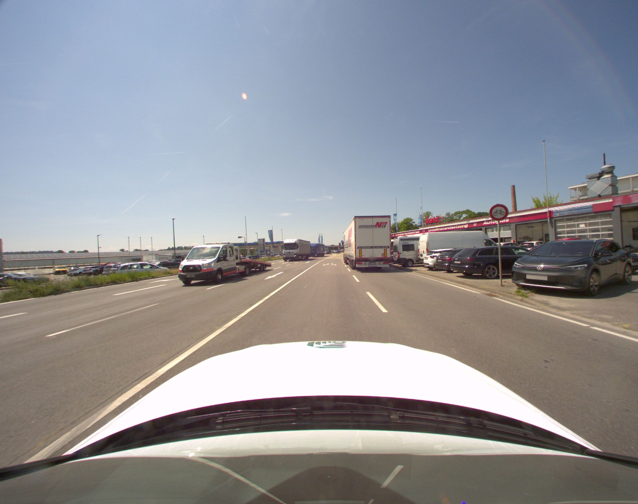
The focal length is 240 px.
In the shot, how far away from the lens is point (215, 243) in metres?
15.2

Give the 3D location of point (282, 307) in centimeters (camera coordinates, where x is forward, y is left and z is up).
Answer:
(659, 113, -154)

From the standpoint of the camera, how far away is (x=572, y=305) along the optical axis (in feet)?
19.8

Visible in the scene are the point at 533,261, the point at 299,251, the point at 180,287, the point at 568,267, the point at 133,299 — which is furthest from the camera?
the point at 299,251

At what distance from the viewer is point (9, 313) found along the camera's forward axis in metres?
7.29

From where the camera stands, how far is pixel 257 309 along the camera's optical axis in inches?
252

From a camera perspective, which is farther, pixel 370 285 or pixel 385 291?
pixel 370 285

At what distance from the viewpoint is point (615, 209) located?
21.4 metres

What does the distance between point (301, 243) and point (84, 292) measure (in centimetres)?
3607

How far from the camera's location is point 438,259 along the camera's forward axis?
1440 cm

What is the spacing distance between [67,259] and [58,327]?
95119mm

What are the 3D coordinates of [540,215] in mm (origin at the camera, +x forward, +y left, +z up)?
(26618, -24252, 3896)

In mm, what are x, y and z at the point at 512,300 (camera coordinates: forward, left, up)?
(6861, -5426, -1419)

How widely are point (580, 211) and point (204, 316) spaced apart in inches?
1328

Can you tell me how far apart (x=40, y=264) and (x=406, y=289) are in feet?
328

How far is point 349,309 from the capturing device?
250 inches

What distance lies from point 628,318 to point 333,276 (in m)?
11.2

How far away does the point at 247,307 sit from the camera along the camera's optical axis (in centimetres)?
657

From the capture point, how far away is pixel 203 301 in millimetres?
7934

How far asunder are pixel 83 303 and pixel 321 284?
9021 millimetres

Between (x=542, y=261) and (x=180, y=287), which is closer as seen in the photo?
(x=542, y=261)

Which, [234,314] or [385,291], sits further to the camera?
[385,291]

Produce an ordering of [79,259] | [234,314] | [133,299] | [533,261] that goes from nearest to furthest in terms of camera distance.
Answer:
[234,314] → [533,261] → [133,299] → [79,259]
